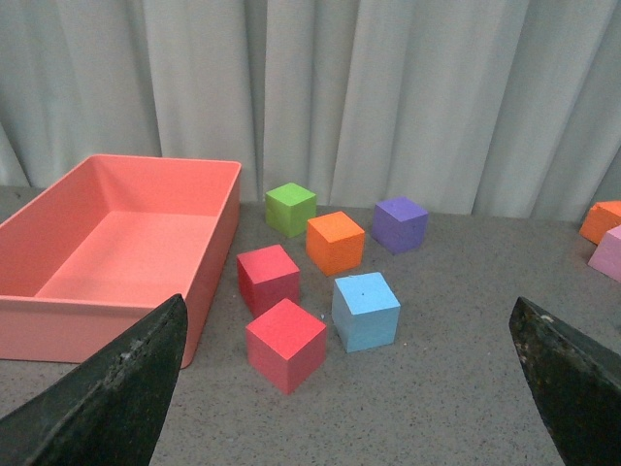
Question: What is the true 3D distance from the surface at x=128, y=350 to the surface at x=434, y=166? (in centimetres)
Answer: Approximately 67.1cm.

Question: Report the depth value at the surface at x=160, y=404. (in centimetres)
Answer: Approximately 8.5cm.

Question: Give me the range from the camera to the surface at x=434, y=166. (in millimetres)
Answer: Approximately 678mm.

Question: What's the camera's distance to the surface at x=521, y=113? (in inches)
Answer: Approximately 25.0in.

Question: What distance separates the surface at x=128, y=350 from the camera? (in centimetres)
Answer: Approximately 7.5cm.

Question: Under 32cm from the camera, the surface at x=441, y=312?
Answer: No.

